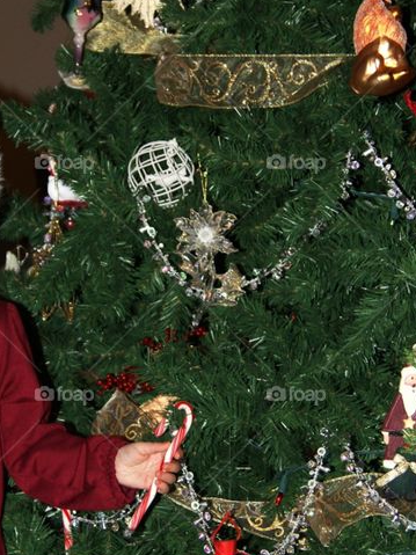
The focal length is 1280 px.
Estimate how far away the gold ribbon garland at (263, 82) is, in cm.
161.0
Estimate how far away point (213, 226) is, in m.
1.720
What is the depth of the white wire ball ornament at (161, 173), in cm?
171.5
